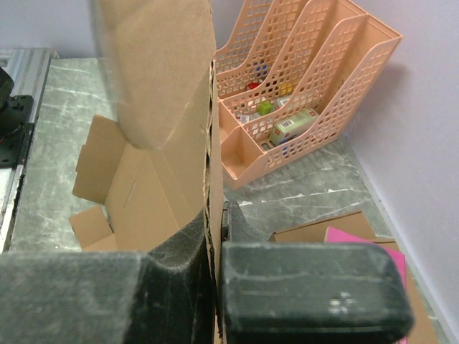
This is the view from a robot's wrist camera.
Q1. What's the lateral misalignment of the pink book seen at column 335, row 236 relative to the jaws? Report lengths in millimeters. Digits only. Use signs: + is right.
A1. 161

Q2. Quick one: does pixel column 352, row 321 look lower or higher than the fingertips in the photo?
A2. lower

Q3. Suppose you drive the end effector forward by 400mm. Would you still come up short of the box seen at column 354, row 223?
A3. no

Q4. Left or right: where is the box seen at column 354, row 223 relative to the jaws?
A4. right

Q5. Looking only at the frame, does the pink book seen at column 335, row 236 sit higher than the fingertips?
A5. no

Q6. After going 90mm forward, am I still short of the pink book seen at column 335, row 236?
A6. yes

